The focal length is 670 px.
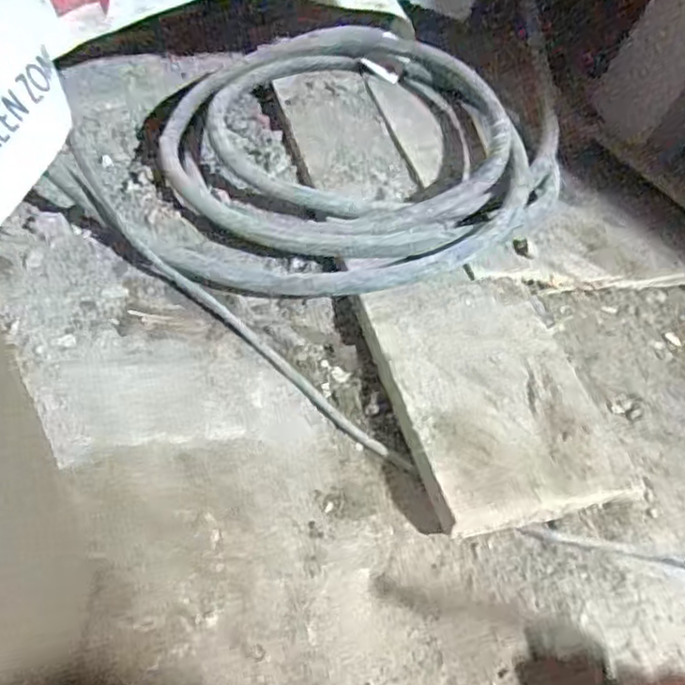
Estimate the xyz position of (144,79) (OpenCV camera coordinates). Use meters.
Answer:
(-0.343, -0.455, 1.163)

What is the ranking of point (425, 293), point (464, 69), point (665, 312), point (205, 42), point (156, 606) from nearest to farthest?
point (156, 606) → point (425, 293) → point (665, 312) → point (464, 69) → point (205, 42)

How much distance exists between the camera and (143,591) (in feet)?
1.711

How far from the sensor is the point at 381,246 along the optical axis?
2.449 ft

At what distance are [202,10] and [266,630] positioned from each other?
1072 millimetres

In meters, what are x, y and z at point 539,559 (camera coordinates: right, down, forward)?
(0.165, 0.182, 0.565)

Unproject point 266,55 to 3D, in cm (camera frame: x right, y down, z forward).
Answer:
(-12.5, -47.1, 110.0)

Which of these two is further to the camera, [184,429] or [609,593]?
[184,429]

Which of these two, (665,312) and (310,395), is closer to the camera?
(310,395)

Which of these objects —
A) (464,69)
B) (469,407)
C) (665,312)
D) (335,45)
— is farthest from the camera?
(335,45)

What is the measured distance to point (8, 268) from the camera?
2.515 feet

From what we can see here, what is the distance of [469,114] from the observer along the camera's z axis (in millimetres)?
1051

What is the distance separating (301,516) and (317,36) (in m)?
0.853

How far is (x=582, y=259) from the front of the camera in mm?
816

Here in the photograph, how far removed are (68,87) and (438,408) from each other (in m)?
0.886

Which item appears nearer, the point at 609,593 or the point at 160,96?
the point at 609,593

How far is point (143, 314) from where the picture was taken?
73.2cm

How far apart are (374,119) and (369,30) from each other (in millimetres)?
199

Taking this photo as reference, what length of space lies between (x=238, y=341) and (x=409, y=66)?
2.105 ft

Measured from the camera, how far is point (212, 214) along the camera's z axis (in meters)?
0.818

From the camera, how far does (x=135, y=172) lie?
3.059 feet

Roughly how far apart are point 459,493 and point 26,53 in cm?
60.5

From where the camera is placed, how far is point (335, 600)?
0.536 metres
